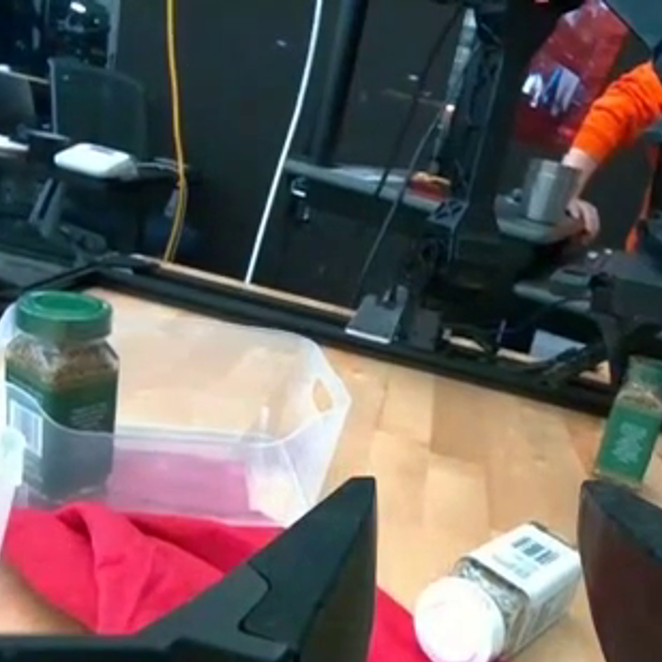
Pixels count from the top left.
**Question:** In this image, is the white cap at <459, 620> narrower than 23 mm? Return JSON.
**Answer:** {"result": false}

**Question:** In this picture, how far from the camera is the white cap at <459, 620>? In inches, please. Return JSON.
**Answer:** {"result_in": 13.1}

